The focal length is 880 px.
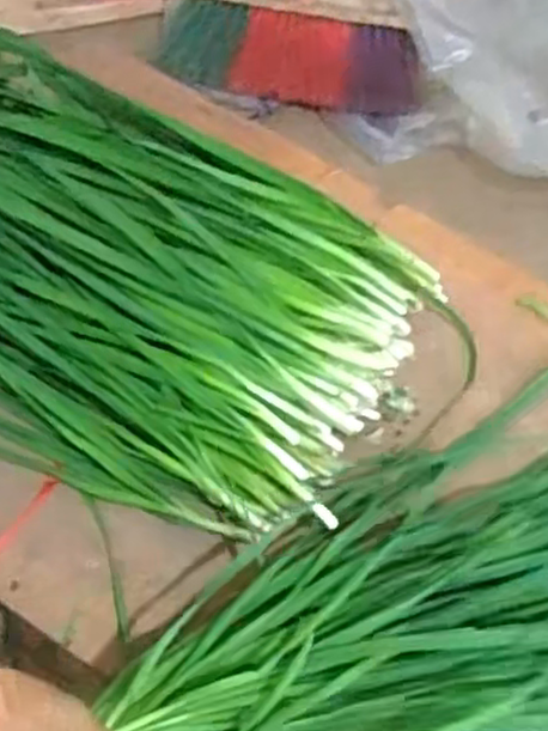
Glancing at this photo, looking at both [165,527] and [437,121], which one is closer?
[165,527]

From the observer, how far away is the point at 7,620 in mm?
477

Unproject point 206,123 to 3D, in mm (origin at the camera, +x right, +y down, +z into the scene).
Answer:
(-52, -174, 667)

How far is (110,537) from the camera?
50.8 cm

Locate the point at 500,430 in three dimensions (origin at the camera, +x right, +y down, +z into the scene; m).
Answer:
(0.142, 0.044, 0.585)

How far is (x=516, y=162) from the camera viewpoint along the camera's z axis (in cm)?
112.7

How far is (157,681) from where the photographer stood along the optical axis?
41.0 centimetres

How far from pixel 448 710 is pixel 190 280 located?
0.919 feet

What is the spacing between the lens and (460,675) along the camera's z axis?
0.450m

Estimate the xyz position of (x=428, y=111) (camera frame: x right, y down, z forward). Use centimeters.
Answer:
(18.0, -30.0, 114.4)

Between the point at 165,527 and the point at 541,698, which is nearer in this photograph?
the point at 541,698

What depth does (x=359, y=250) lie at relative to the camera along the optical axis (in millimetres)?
610

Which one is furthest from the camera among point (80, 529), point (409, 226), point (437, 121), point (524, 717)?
point (437, 121)

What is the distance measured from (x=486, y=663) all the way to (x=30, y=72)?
0.517m

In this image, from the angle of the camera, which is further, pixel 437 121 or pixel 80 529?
pixel 437 121

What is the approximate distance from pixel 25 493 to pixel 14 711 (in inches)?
6.59

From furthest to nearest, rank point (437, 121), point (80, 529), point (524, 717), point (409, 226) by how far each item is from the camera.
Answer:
point (437, 121), point (409, 226), point (80, 529), point (524, 717)

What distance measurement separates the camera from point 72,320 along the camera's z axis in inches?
20.66

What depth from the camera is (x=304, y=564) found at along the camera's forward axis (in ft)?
1.555

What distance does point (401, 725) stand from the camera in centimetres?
42.5

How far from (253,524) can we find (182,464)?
55 millimetres

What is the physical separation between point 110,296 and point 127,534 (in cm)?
14.3

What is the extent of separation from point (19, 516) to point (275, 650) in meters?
0.179
